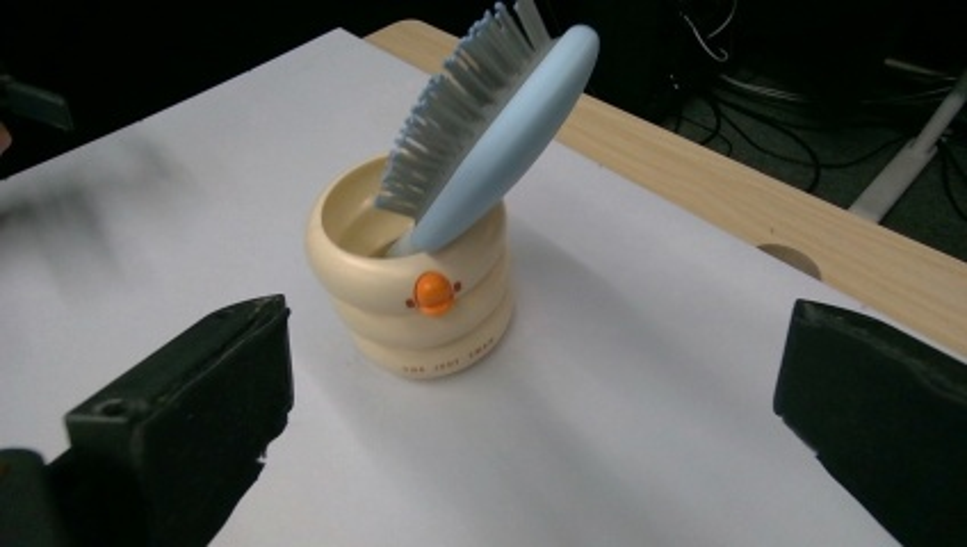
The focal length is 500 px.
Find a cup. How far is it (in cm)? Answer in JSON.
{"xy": [425, 301], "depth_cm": 22.2}
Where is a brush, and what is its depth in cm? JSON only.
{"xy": [496, 105], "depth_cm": 14.6}
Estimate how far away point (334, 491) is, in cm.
25.6
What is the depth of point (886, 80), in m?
1.48
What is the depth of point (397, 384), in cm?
29.1
